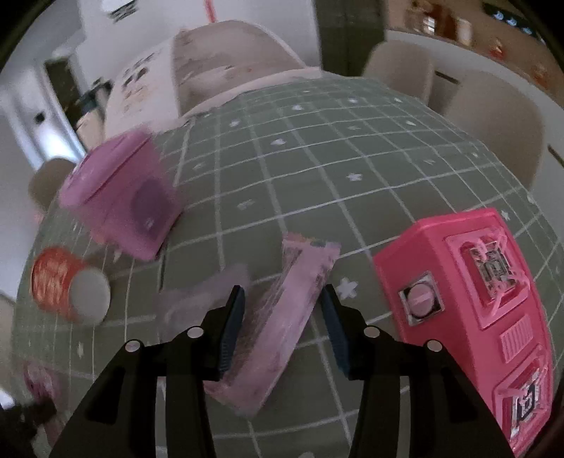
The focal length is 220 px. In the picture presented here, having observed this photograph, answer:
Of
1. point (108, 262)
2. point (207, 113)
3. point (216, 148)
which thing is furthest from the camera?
point (207, 113)

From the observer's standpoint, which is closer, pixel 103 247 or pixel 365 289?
pixel 365 289

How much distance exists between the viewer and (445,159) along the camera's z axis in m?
0.187

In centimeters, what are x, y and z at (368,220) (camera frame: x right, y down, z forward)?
(6.3, -1.3, 15.3)

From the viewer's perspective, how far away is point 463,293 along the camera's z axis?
0.075 metres

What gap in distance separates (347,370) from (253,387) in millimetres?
53

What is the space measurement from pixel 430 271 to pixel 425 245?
1.4 cm

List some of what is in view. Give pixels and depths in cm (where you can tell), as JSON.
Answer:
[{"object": "flat pale-pink packet", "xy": [282, 317], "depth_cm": 11.2}, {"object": "dark doorway", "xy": [67, 91]}]

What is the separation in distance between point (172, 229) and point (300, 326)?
5.44 inches

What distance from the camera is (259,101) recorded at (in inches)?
13.43

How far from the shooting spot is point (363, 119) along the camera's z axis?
0.252 meters

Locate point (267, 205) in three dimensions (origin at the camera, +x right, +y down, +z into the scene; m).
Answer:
(-0.012, -0.026, 0.176)

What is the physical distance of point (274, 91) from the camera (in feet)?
1.222

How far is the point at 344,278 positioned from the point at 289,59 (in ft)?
1.980

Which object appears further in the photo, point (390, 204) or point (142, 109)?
point (142, 109)

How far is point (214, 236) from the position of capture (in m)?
0.165

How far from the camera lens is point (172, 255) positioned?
16.0 centimetres

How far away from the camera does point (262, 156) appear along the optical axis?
0.222 metres
